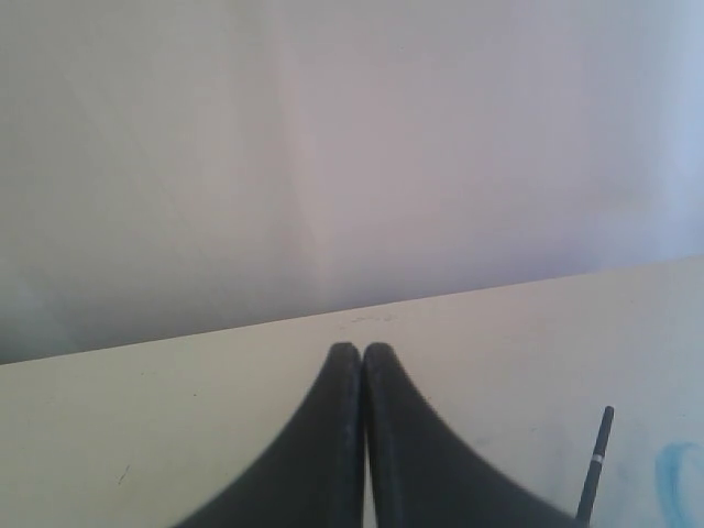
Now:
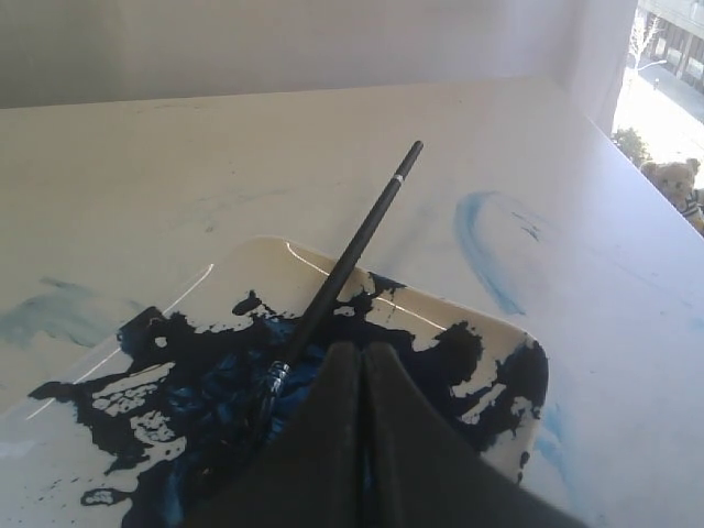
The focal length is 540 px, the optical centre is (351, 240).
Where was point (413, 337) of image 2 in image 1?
out of view
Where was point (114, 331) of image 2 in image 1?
out of view
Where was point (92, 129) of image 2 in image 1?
[310, 355]
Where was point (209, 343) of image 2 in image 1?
out of view
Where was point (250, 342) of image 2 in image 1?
out of view
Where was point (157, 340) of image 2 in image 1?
out of view
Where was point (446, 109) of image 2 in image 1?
[620, 313]
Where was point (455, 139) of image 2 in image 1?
[638, 360]
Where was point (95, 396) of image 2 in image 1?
out of view
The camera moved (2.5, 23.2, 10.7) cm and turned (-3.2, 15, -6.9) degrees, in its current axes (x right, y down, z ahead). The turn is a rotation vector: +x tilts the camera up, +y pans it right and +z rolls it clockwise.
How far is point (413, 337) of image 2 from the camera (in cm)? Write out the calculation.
Same point in image 1: out of view, so can't triangulate
Depth by eye ≈ 33.3 cm
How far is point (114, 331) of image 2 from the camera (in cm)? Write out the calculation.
Same point in image 1: out of view, so can't triangulate
Depth by eye ≈ 34.8 cm
